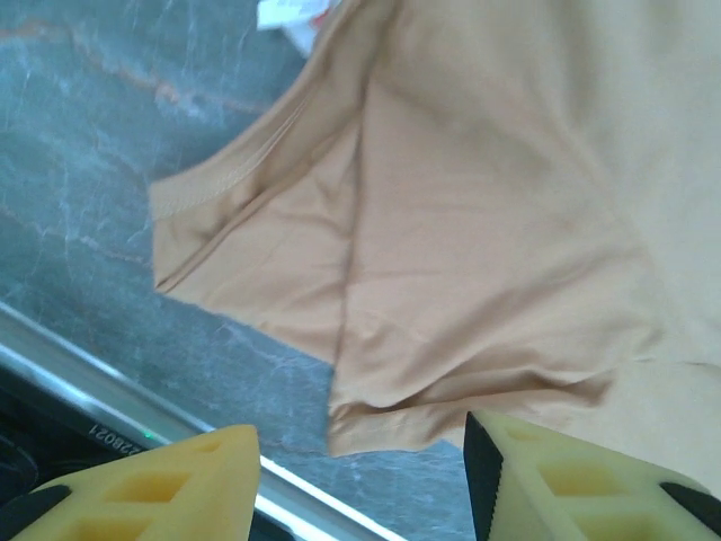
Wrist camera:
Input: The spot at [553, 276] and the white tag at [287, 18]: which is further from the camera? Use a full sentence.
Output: Ranking the spot at [553, 276] and the white tag at [287, 18] by depth, the farther comes out as the spot at [553, 276].
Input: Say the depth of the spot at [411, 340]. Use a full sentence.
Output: Seen from the camera, the spot at [411, 340] lies at a depth of 20.0cm.
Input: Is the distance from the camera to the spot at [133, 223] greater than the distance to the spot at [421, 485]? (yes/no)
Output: No
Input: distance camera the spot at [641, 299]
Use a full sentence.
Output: Judging by eye, the spot at [641, 299] is 19.2cm from the camera.
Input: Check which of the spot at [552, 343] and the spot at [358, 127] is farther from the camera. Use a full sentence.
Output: Of the two, the spot at [552, 343] and the spot at [358, 127], the farther is the spot at [552, 343].
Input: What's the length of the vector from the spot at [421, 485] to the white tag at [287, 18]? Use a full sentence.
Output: Measured point to point, the spot at [421, 485] and the white tag at [287, 18] are 22.0cm apart.
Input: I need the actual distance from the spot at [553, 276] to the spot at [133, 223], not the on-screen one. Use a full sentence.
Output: The estimated distance from the spot at [133, 223] to the spot at [553, 276] is 18.0cm.
